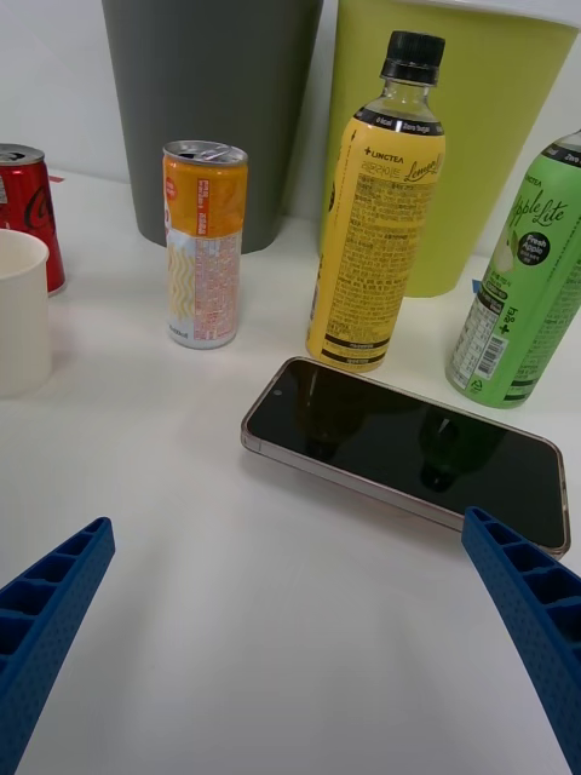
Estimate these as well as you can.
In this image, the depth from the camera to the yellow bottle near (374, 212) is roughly 28.1 cm.
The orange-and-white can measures 4.9 cm across.
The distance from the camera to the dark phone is 24.2 cm.
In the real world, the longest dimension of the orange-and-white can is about 13.9 cm.
